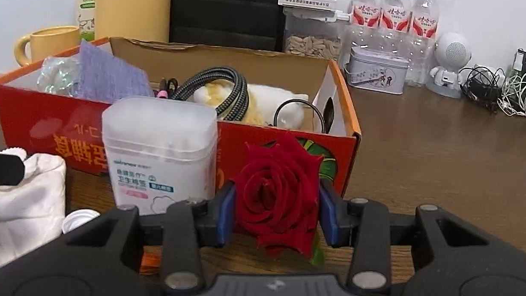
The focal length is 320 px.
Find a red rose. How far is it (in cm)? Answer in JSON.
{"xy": [277, 184], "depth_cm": 12.5}
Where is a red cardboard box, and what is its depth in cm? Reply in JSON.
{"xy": [37, 122], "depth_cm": 21.5}
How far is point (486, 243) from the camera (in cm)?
6.4
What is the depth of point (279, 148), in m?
0.137
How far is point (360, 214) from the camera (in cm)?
9.8
